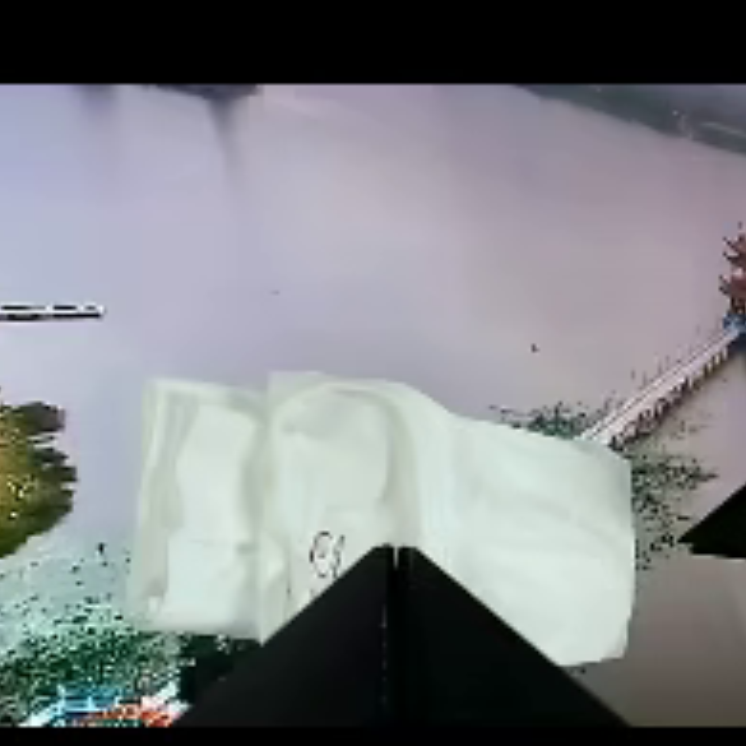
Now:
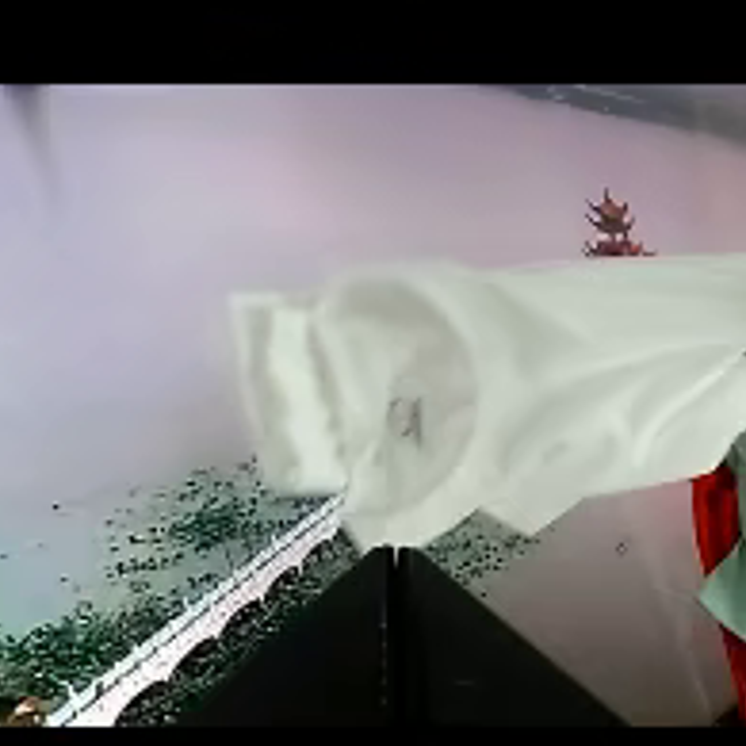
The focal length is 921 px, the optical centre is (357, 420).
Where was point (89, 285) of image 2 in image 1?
[242, 281]
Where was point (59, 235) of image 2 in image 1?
[217, 233]
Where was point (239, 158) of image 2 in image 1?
[381, 171]
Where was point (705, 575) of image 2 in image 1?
out of view
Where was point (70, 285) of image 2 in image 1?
[225, 280]
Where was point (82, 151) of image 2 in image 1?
[242, 156]
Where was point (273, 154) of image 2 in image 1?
[413, 169]
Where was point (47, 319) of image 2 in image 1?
[203, 310]
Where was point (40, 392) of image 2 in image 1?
[193, 377]
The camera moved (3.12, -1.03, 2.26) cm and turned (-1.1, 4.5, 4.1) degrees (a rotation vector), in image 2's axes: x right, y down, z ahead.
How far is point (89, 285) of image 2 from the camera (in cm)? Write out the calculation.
In image 1: (242, 281)
Lens distortion: small
Without the rotation = (242, 281) rotated by (1.1, -4.5, -4.1) degrees = (157, 272)
Shift in x = 157 - 89 = 68 px
Pixels from centre = 157 - 357 = -200 px
Depth = (focal length * move right - pixels from centre * move ahead) / shift = (921 * 3.12 - (-200) * 2.26) / 68 = (2873.52 - (-452)) / 68 = 3325.52 / 68 = 48.9 cm
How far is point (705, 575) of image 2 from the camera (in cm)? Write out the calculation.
In image 1: out of view, so can't triangulate
Depth by eye: about 76.9 cm
